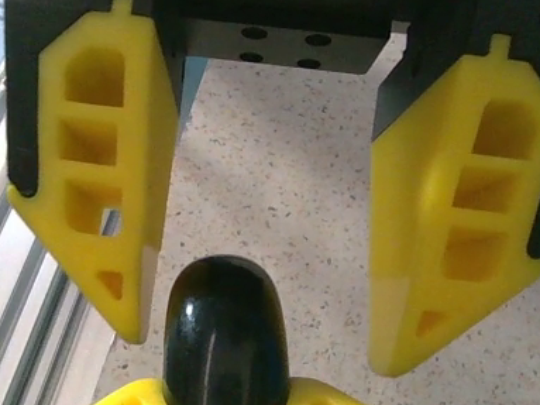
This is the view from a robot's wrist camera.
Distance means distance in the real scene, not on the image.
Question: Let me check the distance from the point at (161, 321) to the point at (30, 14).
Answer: approx. 9.3 inches

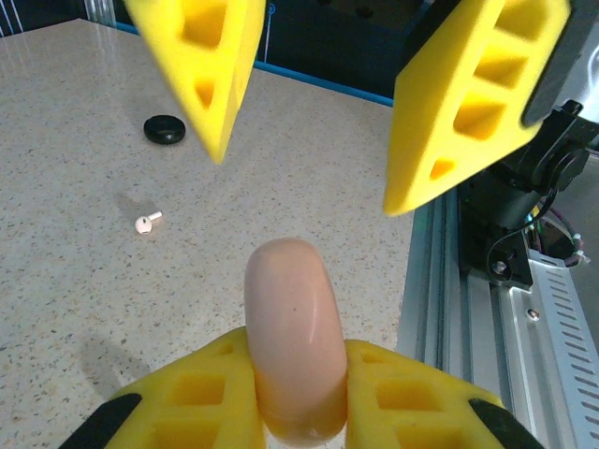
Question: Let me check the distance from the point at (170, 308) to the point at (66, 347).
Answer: approx. 2.8 inches

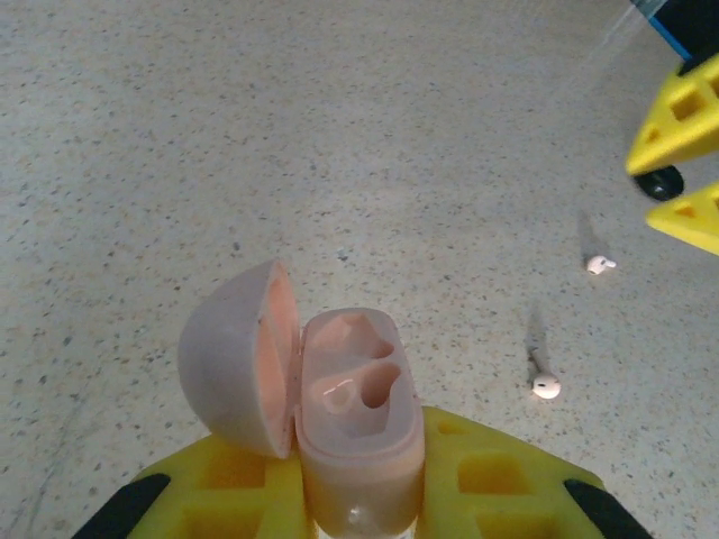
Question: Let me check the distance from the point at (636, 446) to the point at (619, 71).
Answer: approx. 19.2 inches

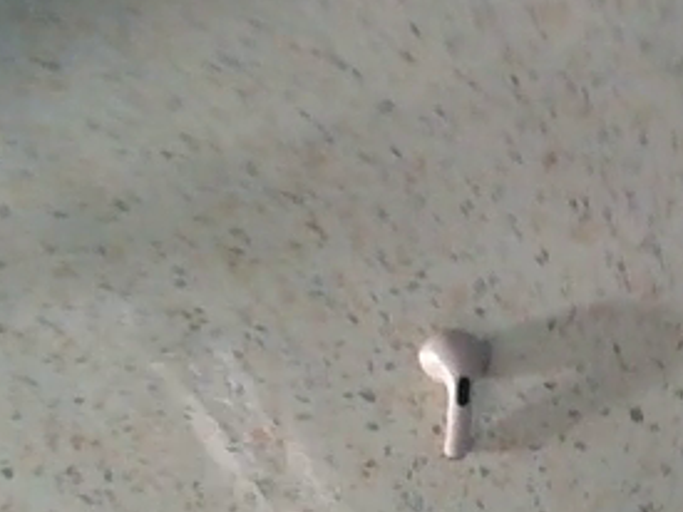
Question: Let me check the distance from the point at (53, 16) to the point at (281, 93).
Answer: approx. 3.0 inches

